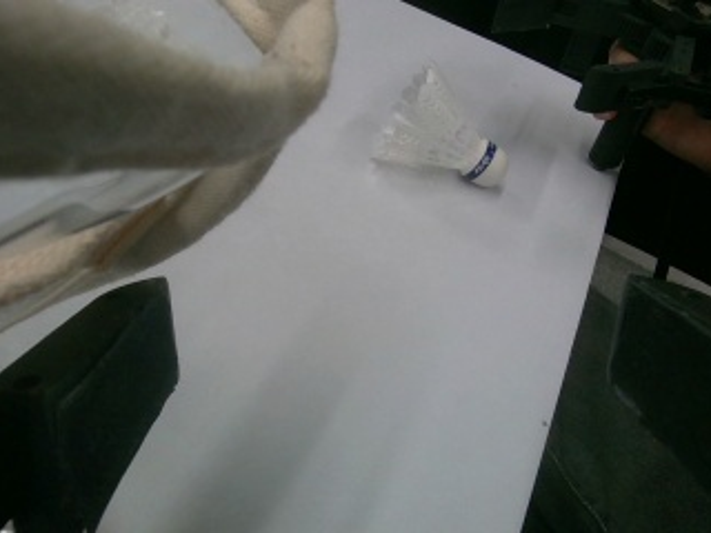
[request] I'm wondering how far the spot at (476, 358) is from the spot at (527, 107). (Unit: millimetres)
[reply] Straight line: 282mm.
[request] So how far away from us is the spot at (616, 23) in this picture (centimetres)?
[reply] The depth is 29.6cm.
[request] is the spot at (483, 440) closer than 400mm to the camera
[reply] yes
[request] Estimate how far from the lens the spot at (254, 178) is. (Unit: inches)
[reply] I'd say 2.8in.
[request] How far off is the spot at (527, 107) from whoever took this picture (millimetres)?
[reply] About 414mm.
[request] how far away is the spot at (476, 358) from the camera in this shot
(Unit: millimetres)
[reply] Maybe 214mm.
